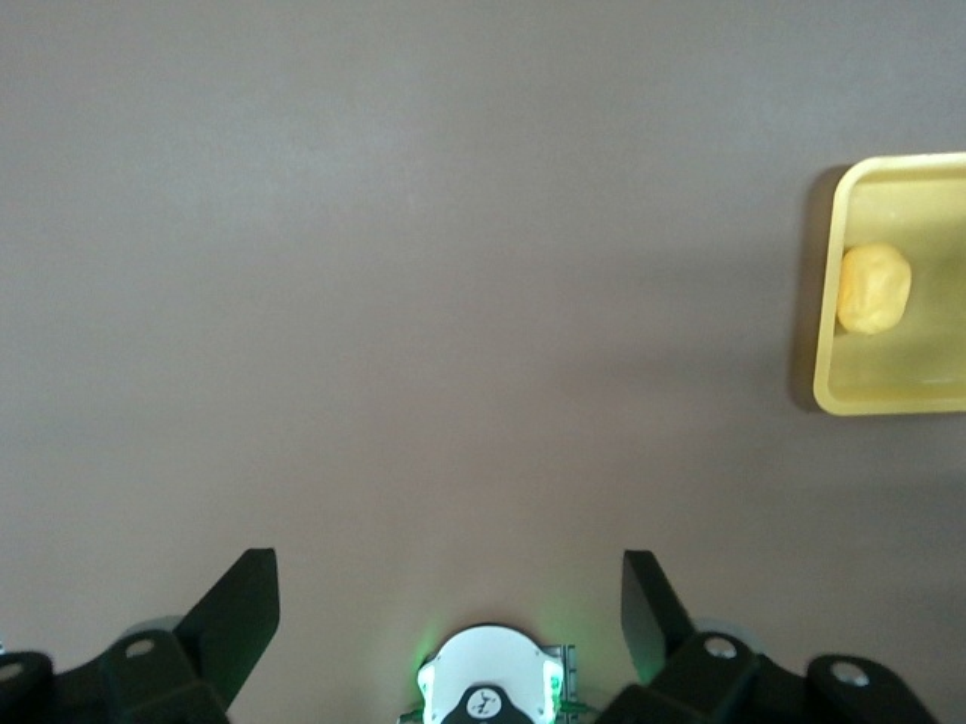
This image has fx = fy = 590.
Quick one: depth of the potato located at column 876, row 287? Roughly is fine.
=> Close to 0.57 m.
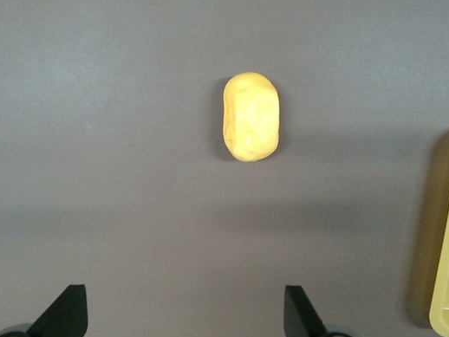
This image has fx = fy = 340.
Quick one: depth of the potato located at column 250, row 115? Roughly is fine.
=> Close to 0.33 m.
